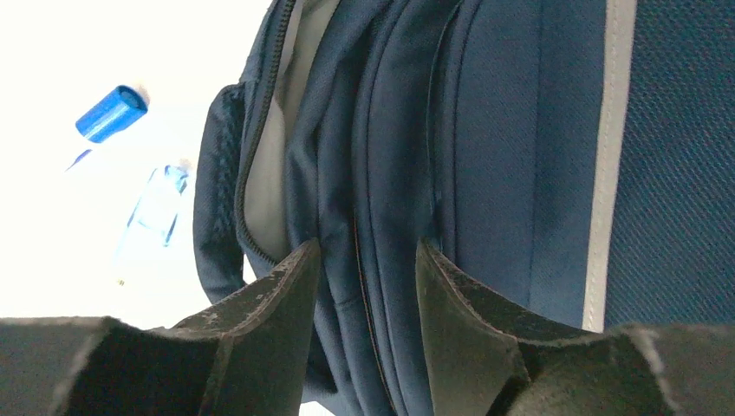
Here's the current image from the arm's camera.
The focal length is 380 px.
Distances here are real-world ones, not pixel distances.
A straight line from the spot at pixel <694, 171> to the spot at pixel <232, 48> would be 0.194 m long.
Measured in 3D, the distance from the spot at pixel <578, 268> to the spot at pixel <39, 208> is 0.278 m.
The actual distance between the spot at pixel <393, 211> and the spot at pixel <599, 323> is close to 0.088 m.
